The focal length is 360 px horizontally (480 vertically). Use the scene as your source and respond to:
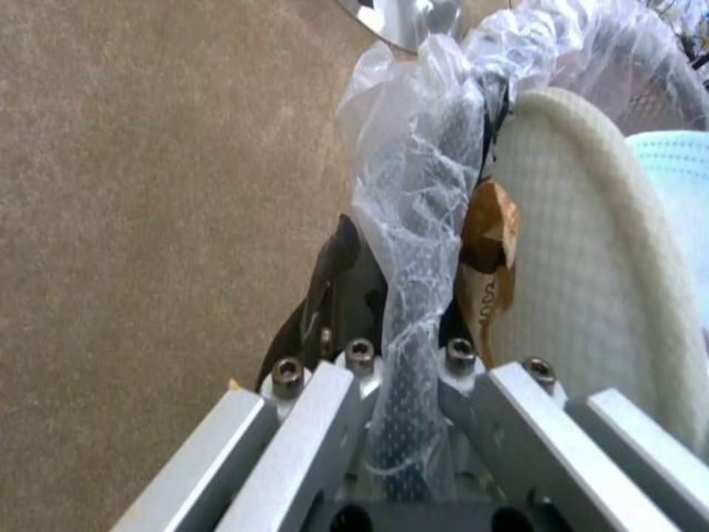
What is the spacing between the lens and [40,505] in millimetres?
320

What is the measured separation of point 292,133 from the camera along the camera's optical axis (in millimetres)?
602

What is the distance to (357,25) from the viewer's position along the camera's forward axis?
31.08 inches

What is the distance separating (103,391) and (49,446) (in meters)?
0.053

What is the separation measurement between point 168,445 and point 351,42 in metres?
0.657

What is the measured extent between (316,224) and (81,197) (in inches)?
11.82

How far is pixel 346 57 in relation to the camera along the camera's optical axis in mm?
732

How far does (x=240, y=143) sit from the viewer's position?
1.786 feet

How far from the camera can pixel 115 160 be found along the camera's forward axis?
17.50 inches

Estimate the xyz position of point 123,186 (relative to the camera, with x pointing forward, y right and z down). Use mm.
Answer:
(440, -284, -76)

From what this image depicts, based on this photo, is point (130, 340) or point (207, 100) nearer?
point (130, 340)

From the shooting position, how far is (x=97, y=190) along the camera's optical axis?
424 millimetres

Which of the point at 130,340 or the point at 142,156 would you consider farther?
the point at 142,156

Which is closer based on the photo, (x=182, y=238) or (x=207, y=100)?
(x=182, y=238)

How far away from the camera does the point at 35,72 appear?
429 mm

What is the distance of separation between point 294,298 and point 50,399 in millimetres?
272

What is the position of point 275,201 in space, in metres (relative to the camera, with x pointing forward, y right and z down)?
(0.544, -0.118, -0.076)
